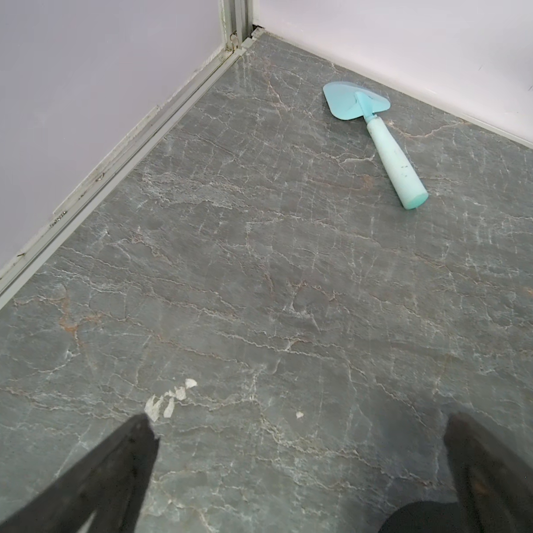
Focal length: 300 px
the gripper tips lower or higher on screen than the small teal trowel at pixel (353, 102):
Lower.
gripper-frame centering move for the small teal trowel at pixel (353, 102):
Right: 68 millimetres / up: 86 millimetres.
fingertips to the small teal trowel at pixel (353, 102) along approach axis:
319 millimetres.
